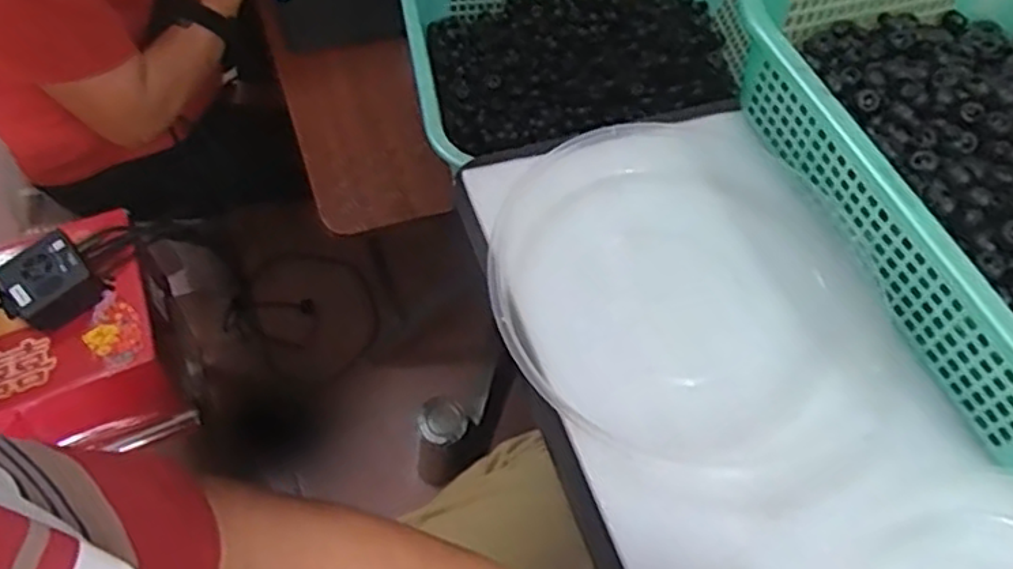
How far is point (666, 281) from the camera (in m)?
0.486
